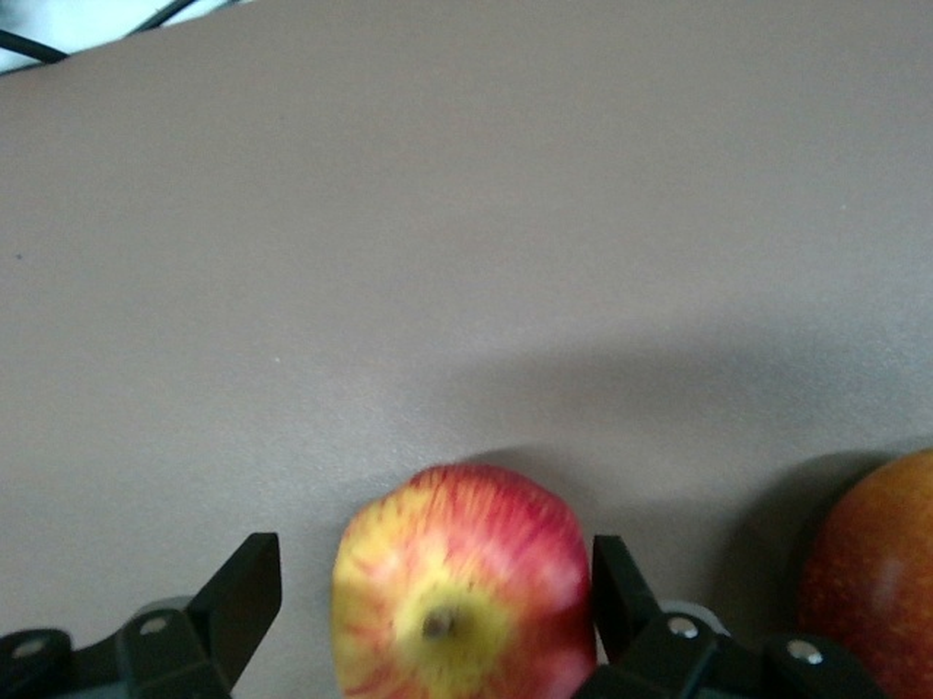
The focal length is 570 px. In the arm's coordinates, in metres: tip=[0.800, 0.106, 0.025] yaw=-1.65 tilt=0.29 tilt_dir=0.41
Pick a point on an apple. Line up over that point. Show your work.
Apple: pixel (461, 589)
Where the gripper would land: (435, 569)
Error right in the picture ≈ 0.015 m
Error up in the picture ≈ 0.004 m
Picture right, in the arm's axes = (cos(yaw), sin(yaw)) = (cos(-1.65), sin(-1.65)) = (-0.079, -0.997)
Picture up, in the arm's axes = (-sin(yaw), cos(yaw)) = (0.997, -0.079)
Move = error right × picture right + error up × picture up = 0.015 × (-0.079, -0.997) + 0.004 × (0.997, -0.079) = (0.003, -0.015) m
Target = tip + move = (0.800, 0.106) + (0.003, -0.015) = (0.803, 0.091) m
Length of the move = √(0.003² + (-0.015)²) = 0.015 m
Already lined up (within 0.02 m)? 0.015 < 0.02, so yes
